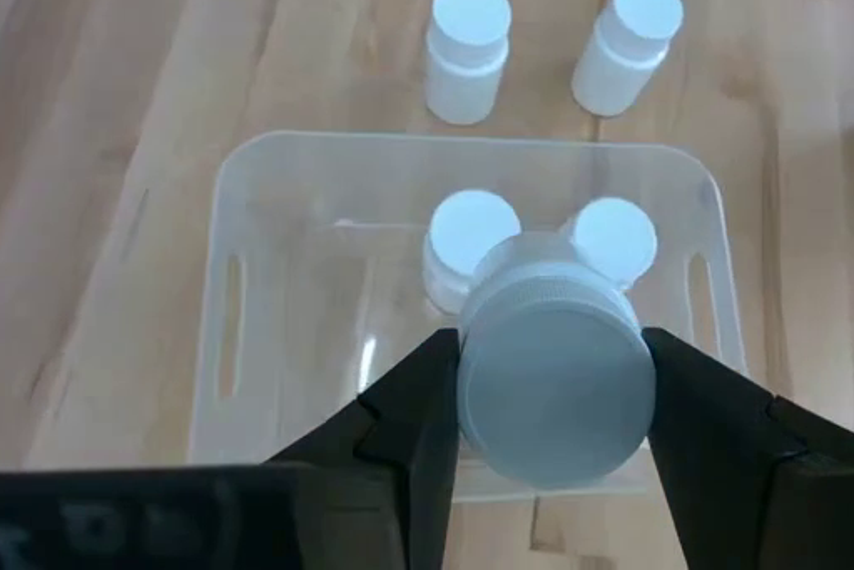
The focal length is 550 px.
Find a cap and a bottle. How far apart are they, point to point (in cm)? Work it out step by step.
Cap: pixel (470, 4), depth ≈ 24.3 cm
Bottle: pixel (637, 25), depth ≈ 25.6 cm
Gap across the image ≈ 7.8 cm
Depth gap = 25.6 - 24.3 = 1.3 cm
Straight-line distance = √(gap across the image² + depth gap²) = √(7.8² + 1.3²) = 7.9 cm
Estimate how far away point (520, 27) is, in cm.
32.9
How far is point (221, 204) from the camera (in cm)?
19.5
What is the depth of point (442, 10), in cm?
24.0
